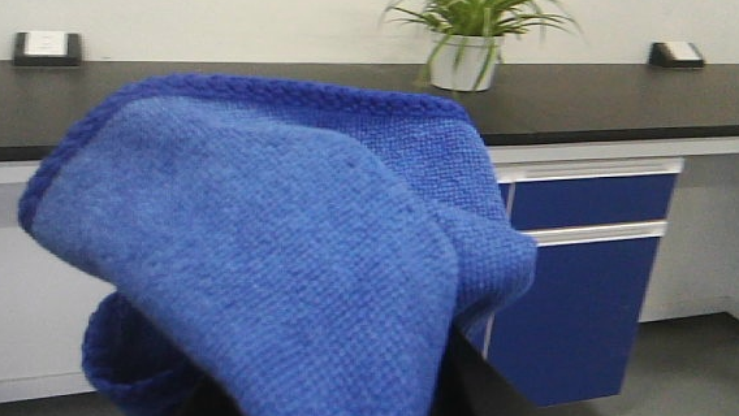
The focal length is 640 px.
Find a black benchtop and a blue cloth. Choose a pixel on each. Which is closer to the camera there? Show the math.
Black benchtop: pixel (600, 100), depth: about 152.8 cm
Blue cloth: pixel (273, 287), depth: about 9.2 cm
Comparison: 9.2 < 152.8
Answer: blue cloth
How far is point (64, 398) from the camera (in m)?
1.609
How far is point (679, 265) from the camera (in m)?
2.040
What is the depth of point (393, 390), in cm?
8.9
